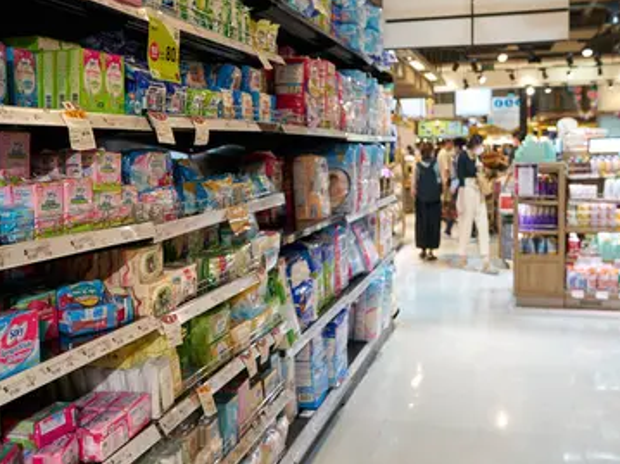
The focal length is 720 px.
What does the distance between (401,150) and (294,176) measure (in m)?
12.2

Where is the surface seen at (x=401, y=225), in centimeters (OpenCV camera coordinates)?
(169, -14, 1363)

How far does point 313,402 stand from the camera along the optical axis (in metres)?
3.94

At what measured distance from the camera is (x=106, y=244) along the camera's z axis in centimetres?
191

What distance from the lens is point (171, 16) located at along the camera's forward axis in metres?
2.27

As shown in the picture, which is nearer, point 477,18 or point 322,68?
point 322,68

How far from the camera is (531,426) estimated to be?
4.42 meters

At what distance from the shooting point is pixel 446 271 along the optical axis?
972cm

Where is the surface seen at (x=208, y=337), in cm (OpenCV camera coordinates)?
(-37, 38, 262)

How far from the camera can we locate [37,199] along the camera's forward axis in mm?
1715

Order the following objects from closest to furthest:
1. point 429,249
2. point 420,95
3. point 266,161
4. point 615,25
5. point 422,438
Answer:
1. point 266,161
2. point 422,438
3. point 429,249
4. point 615,25
5. point 420,95

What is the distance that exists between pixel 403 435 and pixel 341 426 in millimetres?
366

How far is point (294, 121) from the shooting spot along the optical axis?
11.7ft

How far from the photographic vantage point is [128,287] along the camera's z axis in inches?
84.6

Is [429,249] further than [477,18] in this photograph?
Yes

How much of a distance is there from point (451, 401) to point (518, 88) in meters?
18.3

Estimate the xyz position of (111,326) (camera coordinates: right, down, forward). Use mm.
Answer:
(-566, 270, 2024)

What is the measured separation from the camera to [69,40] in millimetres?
2262

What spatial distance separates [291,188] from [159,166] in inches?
63.8

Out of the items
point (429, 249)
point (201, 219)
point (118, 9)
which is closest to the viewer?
point (118, 9)

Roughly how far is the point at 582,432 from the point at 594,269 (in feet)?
11.3

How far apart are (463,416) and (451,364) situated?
108 cm
